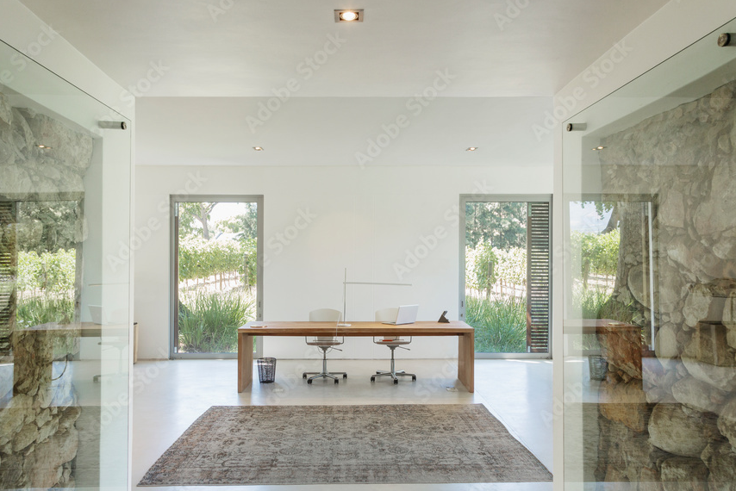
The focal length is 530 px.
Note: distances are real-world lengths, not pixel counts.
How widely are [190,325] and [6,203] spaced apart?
238 inches

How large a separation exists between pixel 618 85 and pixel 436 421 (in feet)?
10.9

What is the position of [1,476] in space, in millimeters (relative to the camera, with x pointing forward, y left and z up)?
(1820, 1309, -826)

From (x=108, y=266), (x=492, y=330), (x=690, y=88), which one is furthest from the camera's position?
(x=492, y=330)

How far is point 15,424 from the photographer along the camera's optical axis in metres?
1.92

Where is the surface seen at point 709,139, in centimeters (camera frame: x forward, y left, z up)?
(182, -114, 35)

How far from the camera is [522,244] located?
796 cm

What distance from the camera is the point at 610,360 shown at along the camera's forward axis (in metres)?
2.49

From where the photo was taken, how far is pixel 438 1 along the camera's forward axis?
2.13 metres

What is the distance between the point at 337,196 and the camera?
773 cm

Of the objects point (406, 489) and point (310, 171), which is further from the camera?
point (310, 171)

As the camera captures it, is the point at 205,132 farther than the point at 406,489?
Yes

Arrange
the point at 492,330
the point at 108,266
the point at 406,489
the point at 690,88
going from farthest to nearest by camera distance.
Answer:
the point at 492,330, the point at 406,489, the point at 108,266, the point at 690,88

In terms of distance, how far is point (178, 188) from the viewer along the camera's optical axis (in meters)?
7.57

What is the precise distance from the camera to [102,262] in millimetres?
2577

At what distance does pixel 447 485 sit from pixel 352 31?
2848 mm

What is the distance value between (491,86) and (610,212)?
116cm

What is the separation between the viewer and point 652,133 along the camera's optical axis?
215cm

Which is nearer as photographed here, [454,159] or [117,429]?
[117,429]

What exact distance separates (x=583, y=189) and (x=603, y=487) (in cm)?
144

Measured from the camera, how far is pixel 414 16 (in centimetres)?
226

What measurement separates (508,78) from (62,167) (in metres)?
2.35

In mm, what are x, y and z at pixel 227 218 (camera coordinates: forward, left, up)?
(7650, 2060, 395)
